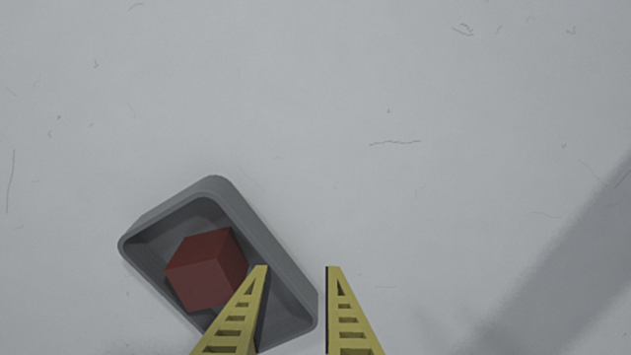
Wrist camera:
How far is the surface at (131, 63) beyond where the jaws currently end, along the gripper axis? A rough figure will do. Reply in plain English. Close to 9 cm.
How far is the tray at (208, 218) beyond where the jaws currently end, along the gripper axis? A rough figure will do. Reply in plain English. Close to 8 cm.
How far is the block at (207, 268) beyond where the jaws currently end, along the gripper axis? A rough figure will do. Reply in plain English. Close to 4 cm.
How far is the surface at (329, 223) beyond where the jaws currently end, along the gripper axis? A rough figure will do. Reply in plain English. Close to 8 cm.
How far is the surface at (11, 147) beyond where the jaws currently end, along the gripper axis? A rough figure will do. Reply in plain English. Close to 8 cm.
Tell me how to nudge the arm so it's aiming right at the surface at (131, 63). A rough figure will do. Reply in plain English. 9 cm to the left and 6 cm up.
